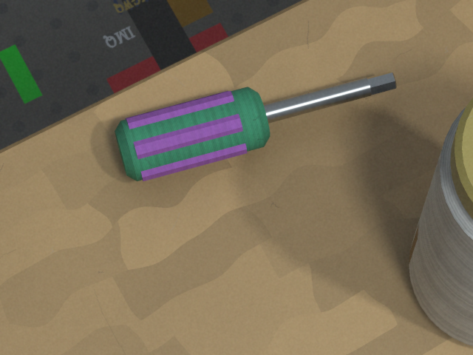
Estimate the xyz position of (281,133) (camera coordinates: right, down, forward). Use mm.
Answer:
(17, -16, 690)

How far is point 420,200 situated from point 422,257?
55 mm

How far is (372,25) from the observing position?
70.4 cm

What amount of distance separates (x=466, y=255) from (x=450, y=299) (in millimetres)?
50

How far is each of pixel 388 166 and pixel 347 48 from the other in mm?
49

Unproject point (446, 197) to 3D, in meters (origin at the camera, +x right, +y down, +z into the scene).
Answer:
(0.064, 0.006, 0.565)

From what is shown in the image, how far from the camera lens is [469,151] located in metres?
0.55

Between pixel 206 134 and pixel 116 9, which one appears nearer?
pixel 206 134

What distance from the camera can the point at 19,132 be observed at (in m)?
1.61

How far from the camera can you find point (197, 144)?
666 mm

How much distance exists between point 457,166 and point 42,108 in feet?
3.60

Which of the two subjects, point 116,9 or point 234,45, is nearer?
point 234,45

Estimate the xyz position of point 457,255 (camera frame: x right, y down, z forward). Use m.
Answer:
(0.070, 0.025, 0.584)

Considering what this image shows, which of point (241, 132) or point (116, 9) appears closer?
point (241, 132)

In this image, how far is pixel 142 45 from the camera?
1637 mm

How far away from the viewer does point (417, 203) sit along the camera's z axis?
681mm

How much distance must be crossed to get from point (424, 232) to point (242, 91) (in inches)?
3.84

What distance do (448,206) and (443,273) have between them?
5.1 centimetres

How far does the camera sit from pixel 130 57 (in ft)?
5.36

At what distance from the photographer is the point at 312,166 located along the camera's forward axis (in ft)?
2.25

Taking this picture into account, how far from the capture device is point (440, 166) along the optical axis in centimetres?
56.8
